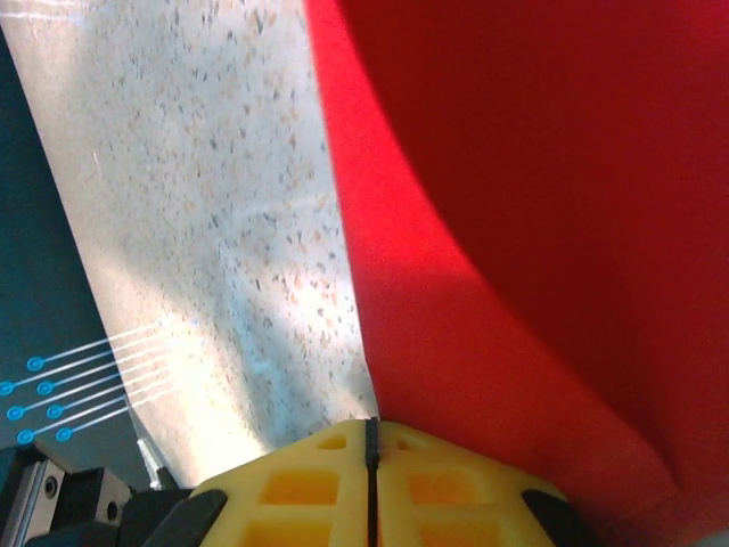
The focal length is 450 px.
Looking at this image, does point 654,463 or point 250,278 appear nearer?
point 654,463

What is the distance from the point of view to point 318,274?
102 millimetres

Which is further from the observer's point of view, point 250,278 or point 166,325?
point 166,325

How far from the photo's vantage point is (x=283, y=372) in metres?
0.14

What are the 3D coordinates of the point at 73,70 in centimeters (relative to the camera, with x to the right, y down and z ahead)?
(-17.1, -12.1, 25.7)

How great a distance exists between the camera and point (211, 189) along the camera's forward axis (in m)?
0.14

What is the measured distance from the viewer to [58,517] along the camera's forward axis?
5.06 inches

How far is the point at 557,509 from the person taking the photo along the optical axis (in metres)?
0.06

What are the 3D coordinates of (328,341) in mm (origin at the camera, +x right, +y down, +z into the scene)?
(-9, 15, 108)

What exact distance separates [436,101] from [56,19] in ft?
0.96

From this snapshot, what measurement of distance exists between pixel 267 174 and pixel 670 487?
9.6cm

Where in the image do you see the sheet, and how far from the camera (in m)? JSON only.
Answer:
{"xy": [535, 228], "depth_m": 0.055}

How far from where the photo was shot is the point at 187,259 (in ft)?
0.60

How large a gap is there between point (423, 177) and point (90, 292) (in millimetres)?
675

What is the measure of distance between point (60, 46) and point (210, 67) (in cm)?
22.3

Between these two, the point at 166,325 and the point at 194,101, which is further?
the point at 166,325

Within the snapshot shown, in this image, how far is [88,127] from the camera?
0.891 feet

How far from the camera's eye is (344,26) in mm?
70
